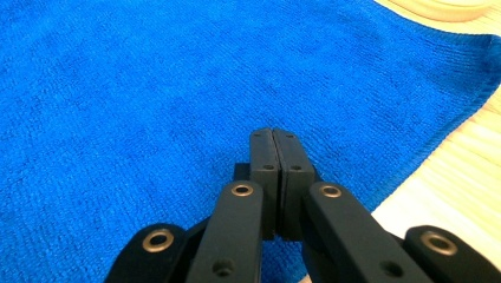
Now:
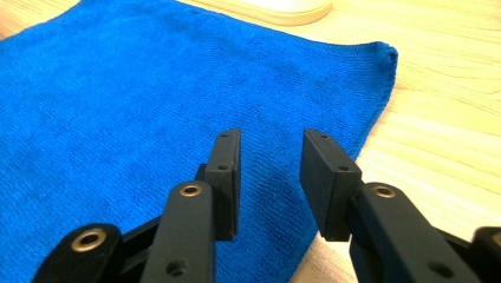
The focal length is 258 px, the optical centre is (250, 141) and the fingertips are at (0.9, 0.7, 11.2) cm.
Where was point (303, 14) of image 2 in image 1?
[453, 8]
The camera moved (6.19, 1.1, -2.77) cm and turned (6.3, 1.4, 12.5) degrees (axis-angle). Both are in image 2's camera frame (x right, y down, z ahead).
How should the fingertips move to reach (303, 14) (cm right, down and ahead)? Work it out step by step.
Same point in image 1: (453, 8)
Lens distortion: small
Corrected for the turn = (453, 8) rotated by (-6.3, -1.4, -12.5) degrees = (404, 7)
Disparity in x = 404 - 303 = 101 px
Pixels from centre = 404 - 250 = 154 px
Depth = (focal length × move right - pixels from centre × move ahead) / disparity = (258 × 6.19 - 154 × (-2.77)) / 101 = (1597.02 - (-426.58)) / 101 = 2023.6 / 101 = 20.0 cm
Right of the camera = (x - centre x) × depth / focal length = (303 - 250) × 20.0 / 258 = 4.1 cm
Down from the camera = (y - centre y) × depth / focal length = (14 - 141) × 20.0 / 258 = -9.8 cm
Offset = (right, down, depth) - fingertips = (4.1, -9.8, 20.0) - (0.9, 0.7, 11.2) = (3.2, -10.5, 8.8) cm
Would closing now pinch that exact spot? no
